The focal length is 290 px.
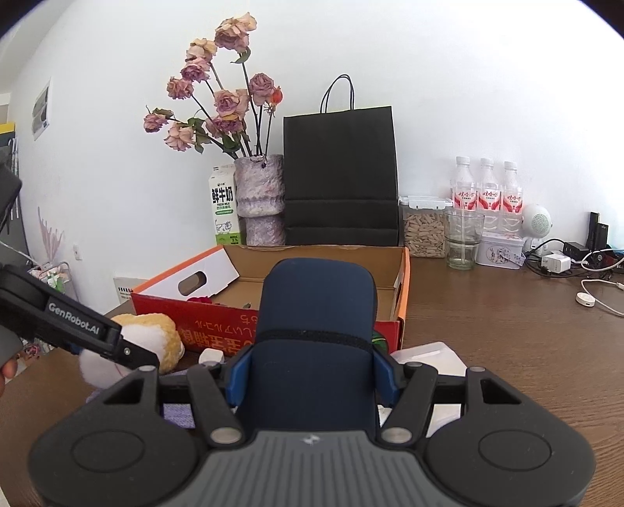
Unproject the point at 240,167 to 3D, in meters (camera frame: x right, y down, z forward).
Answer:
(-0.176, -0.275, 0.649)

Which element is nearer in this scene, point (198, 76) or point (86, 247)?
point (198, 76)

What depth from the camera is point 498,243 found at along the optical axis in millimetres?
508

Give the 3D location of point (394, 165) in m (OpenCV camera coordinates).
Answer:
(0.166, -0.235, 0.540)

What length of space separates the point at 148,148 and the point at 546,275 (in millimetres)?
1236

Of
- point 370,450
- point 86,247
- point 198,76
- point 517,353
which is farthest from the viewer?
point 86,247

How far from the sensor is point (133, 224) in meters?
0.994

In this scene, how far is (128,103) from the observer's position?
804mm

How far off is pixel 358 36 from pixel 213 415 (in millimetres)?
822

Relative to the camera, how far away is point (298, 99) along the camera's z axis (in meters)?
0.650

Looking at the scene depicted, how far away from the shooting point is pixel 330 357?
117 millimetres

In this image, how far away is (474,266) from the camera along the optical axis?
52.5 centimetres

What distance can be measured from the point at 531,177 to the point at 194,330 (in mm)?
773

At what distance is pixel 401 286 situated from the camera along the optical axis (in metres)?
0.322

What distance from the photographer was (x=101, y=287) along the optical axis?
1238mm

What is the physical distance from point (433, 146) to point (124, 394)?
722 millimetres

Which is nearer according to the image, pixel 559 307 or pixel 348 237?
pixel 559 307

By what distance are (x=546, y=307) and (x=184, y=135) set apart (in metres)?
0.792

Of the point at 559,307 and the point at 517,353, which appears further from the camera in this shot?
the point at 559,307

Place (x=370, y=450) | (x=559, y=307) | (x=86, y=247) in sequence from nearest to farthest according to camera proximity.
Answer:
(x=370, y=450) → (x=559, y=307) → (x=86, y=247)

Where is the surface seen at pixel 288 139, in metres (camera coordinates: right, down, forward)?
(-0.056, -0.323, 0.605)

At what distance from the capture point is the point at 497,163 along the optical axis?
0.552 meters

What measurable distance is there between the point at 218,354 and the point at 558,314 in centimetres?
47.4
